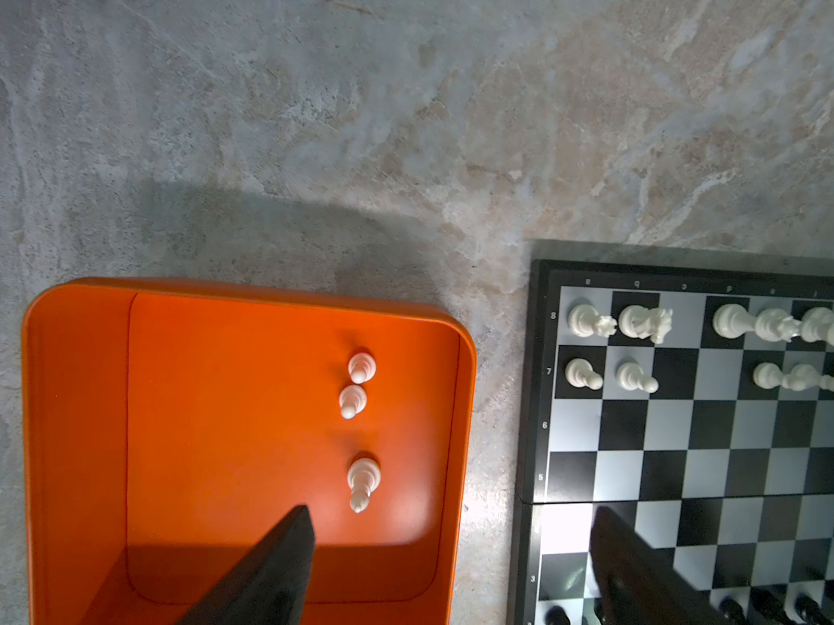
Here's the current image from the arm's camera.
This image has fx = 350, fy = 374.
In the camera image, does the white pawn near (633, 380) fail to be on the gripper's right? No
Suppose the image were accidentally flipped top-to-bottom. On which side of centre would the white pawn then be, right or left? Right
